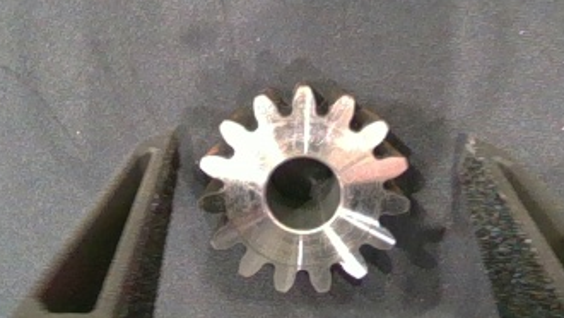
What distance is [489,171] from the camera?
0.109 m

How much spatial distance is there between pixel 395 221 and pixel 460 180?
1.8 cm

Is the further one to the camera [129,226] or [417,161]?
[417,161]

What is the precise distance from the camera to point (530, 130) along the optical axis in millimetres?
132

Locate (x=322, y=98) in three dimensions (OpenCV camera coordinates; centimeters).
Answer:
(0.9, -1.4, 13.0)

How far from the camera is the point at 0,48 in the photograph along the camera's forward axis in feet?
0.426

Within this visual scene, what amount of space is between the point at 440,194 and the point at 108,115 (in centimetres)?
8.2

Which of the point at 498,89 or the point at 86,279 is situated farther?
the point at 498,89

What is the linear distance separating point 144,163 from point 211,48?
3.4 cm

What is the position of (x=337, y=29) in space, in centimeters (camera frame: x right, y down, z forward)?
(1.3, -3.0, 12.8)

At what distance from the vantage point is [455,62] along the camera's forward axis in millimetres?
129

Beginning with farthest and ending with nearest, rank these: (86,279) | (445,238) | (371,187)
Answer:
(445,238) > (371,187) > (86,279)

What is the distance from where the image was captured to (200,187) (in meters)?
0.135

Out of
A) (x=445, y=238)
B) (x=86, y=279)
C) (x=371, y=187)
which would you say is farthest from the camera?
(x=445, y=238)

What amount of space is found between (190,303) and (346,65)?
7.1cm

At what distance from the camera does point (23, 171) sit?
13.5cm

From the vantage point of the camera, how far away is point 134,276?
0.278 feet

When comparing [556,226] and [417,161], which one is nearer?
[556,226]

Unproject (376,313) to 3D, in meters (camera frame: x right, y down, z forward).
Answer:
(0.024, 0.040, 0.141)

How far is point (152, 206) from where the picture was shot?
97 millimetres

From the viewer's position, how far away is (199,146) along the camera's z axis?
0.437ft

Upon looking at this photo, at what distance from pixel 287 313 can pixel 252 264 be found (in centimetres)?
2.9

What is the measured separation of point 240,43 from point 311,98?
0.083ft
